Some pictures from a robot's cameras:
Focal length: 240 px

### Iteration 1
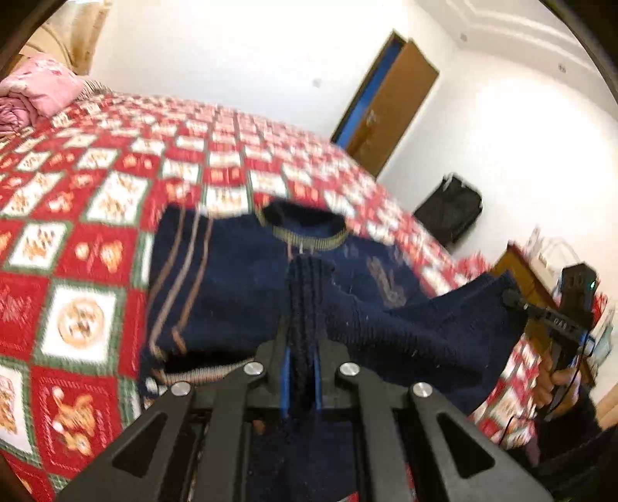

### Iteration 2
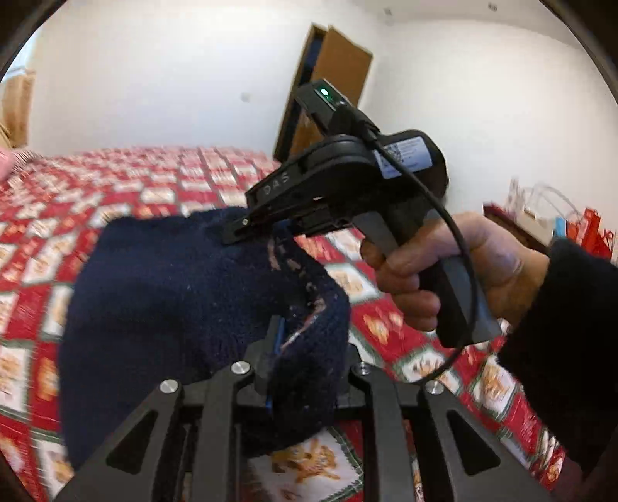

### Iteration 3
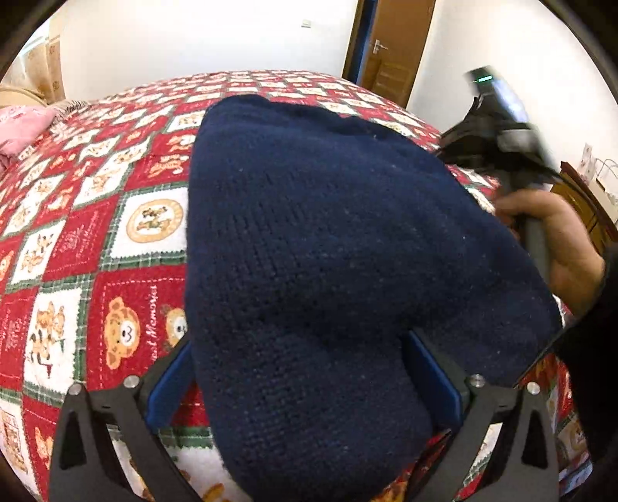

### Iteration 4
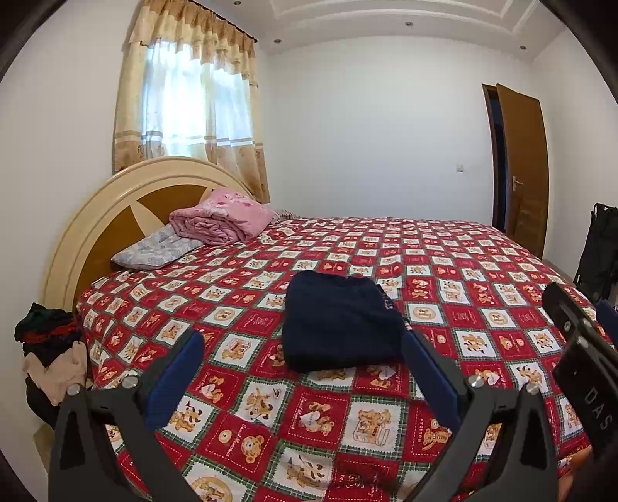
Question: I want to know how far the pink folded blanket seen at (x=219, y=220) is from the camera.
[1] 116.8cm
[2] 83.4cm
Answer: [1] 116.8cm

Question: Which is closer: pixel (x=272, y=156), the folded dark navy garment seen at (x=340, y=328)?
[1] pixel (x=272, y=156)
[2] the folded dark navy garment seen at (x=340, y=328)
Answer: [2] the folded dark navy garment seen at (x=340, y=328)

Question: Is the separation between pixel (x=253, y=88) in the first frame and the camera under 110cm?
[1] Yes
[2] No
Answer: [2] No

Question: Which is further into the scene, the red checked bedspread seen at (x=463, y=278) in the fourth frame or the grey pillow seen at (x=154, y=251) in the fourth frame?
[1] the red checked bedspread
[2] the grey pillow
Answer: [2] the grey pillow

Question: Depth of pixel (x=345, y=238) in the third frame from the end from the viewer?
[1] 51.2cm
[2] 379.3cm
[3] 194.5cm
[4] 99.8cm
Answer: [1] 51.2cm

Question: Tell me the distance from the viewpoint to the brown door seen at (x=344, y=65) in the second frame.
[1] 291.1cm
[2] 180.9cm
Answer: [2] 180.9cm

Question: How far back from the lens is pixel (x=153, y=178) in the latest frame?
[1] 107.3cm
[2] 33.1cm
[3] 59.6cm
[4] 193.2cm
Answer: [1] 107.3cm

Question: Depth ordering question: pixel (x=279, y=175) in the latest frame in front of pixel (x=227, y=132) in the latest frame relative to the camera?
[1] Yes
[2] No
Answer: [2] No

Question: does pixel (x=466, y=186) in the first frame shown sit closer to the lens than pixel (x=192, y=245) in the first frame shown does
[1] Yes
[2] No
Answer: [2] No

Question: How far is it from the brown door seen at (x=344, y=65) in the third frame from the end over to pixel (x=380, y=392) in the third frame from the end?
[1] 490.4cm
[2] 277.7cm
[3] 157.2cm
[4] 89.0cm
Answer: [2] 277.7cm

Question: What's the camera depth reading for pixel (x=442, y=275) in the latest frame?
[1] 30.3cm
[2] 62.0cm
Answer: [2] 62.0cm

